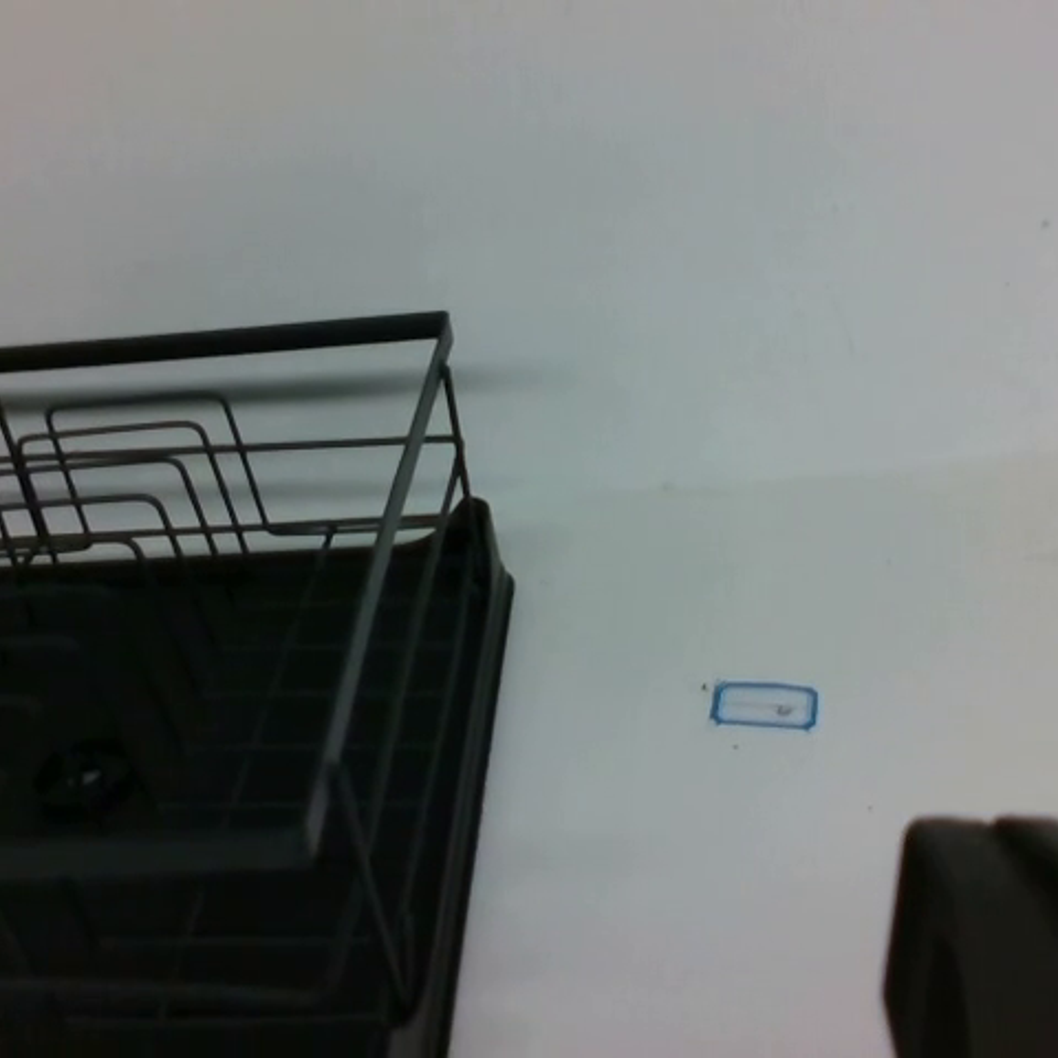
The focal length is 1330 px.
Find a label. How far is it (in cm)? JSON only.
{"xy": [761, 704], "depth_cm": 50.2}
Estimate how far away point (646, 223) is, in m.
0.56
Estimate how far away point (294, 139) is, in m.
0.56
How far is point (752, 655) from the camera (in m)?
0.52
